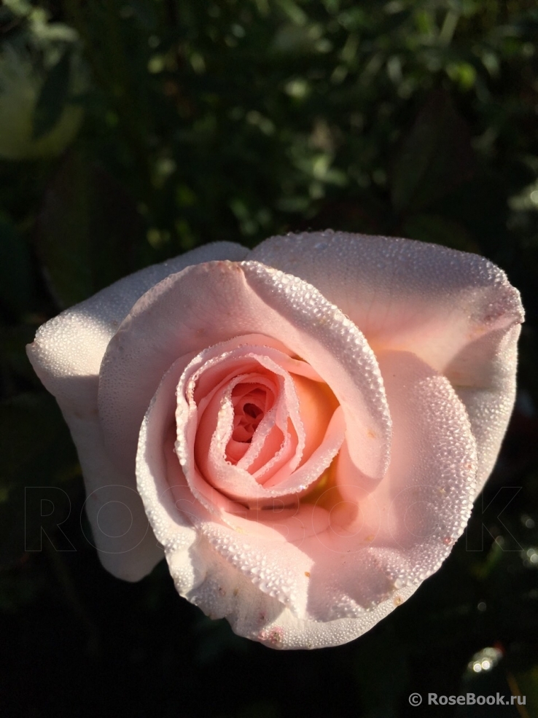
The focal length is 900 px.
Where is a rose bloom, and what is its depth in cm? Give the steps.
Position in the image: (286, 420)
Edges: (82, 461), (512, 380)
Size in pixels = √((512 − 82)² + (461 − 380)²) = 438 px
True size ≈ 8.5 cm
Depth = focal length × true size ÷ size in pixels = 900 × 8.5 ÷ 438 = 17.5 cm
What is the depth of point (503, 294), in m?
0.178
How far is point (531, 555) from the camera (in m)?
0.242
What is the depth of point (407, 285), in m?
0.180
